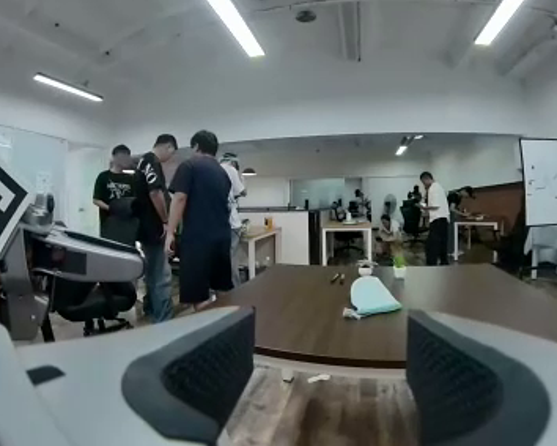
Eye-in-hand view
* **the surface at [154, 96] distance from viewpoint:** 170.2 inches
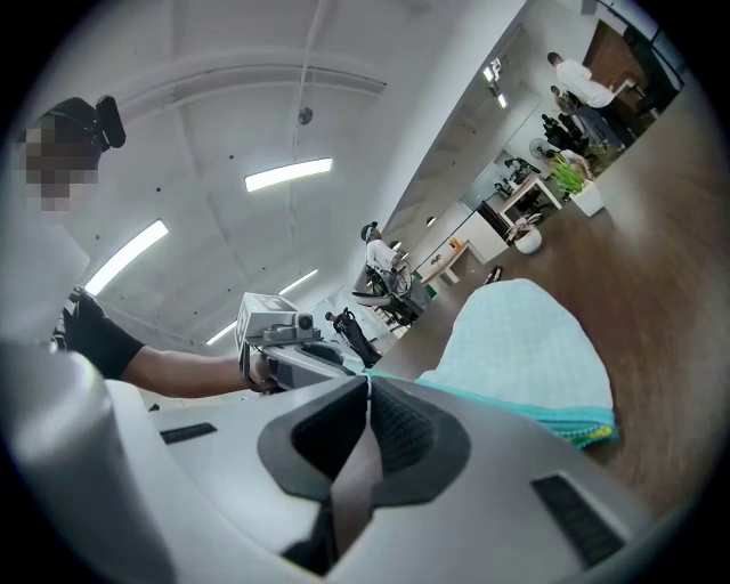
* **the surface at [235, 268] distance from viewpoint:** 131.7 inches
